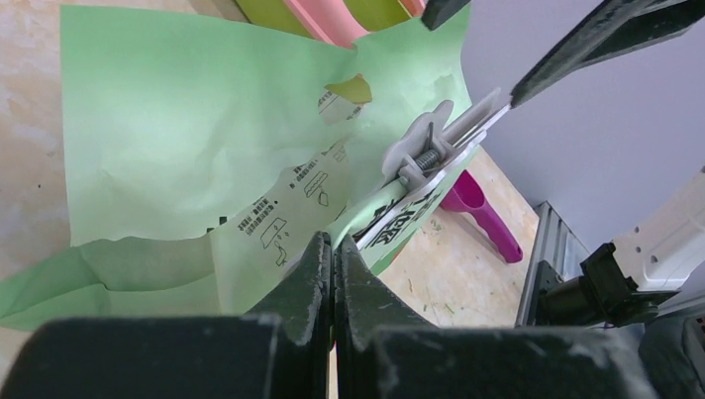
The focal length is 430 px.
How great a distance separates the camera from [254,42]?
0.174 m

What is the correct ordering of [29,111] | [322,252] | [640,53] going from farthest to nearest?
1. [640,53]
2. [29,111]
3. [322,252]

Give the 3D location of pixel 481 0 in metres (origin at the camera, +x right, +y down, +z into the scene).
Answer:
(0.230, -0.355, 0.760)

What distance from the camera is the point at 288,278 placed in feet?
0.332

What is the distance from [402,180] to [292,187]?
0.056 metres

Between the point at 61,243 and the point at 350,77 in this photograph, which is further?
the point at 61,243

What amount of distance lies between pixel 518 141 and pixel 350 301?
82.5 cm

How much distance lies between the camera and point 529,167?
848 millimetres

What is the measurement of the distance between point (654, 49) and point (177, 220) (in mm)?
794

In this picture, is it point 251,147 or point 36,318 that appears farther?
point 36,318

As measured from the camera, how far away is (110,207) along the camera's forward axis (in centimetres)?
14.7

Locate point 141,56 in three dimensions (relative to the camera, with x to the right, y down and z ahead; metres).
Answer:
(-0.075, -0.050, 0.146)

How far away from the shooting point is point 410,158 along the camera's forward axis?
0.171m

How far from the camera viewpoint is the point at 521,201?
2.568 feet

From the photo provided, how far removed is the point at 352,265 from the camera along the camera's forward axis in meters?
0.110

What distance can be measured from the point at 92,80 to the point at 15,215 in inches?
5.93

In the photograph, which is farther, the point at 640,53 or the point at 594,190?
the point at 594,190

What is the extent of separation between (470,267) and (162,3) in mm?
458

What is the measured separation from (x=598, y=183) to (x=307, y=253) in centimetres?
83.1

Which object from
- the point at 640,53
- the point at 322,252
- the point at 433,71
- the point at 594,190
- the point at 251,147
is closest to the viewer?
the point at 322,252

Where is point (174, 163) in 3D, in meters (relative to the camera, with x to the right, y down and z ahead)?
(-0.068, -0.014, 0.159)

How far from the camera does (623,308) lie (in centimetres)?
51.2

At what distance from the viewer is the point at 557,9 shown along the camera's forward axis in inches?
28.19
